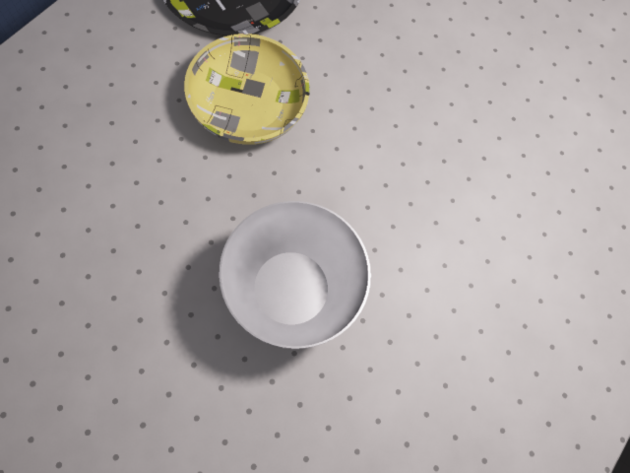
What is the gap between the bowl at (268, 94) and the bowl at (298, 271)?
7.2 centimetres
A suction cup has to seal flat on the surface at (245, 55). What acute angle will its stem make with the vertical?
38 degrees
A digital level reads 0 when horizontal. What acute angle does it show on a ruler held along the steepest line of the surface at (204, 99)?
32 degrees
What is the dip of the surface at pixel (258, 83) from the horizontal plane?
0 degrees
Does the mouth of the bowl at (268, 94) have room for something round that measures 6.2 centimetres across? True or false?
true
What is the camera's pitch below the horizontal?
71 degrees
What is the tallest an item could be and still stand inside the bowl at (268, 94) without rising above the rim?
2.2 centimetres
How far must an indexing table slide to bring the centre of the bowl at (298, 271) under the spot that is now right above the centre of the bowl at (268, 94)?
17.7 centimetres
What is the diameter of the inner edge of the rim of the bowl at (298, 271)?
10.7 centimetres
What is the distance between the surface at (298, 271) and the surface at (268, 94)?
16.8 centimetres
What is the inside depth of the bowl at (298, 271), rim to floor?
5.3 centimetres
